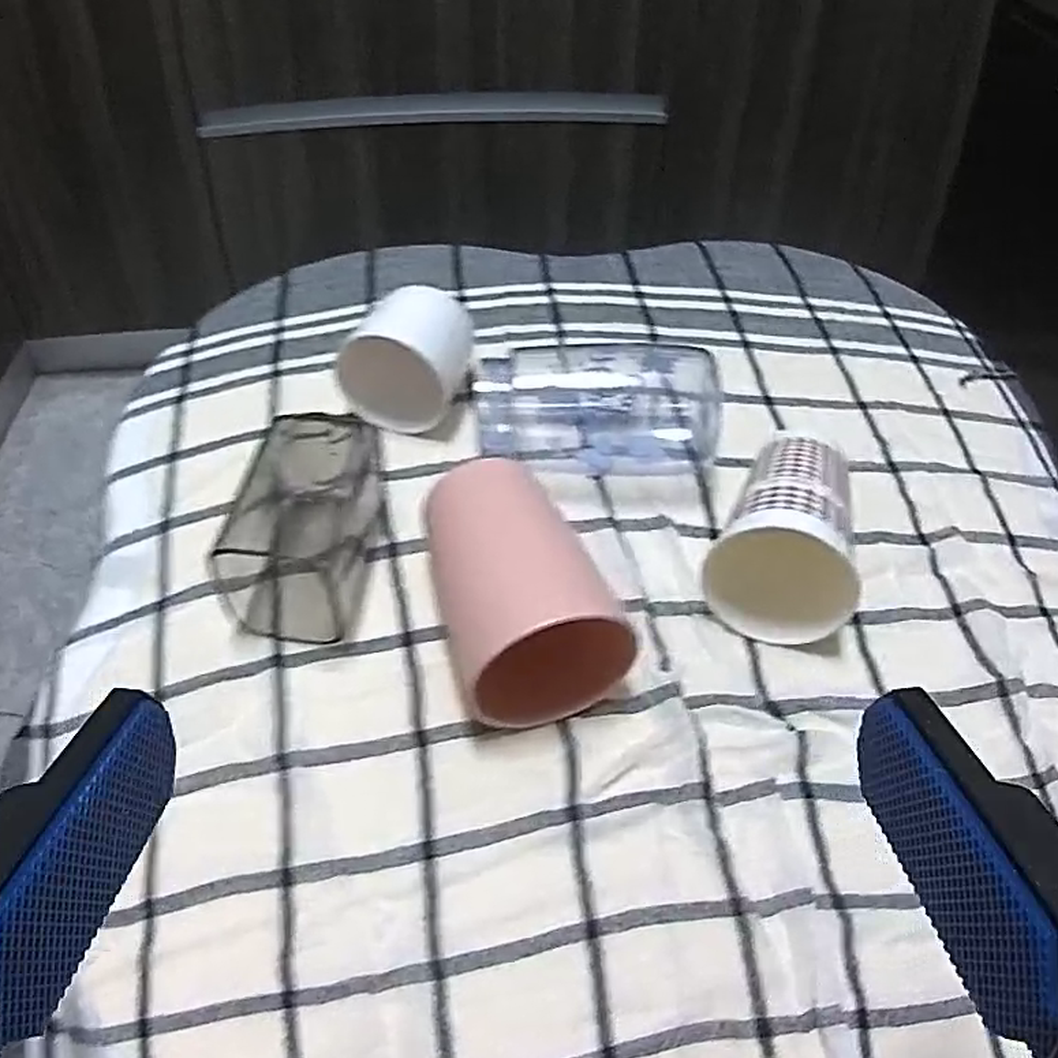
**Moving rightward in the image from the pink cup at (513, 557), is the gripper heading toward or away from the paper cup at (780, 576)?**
toward

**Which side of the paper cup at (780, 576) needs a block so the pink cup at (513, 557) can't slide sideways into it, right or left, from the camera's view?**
left

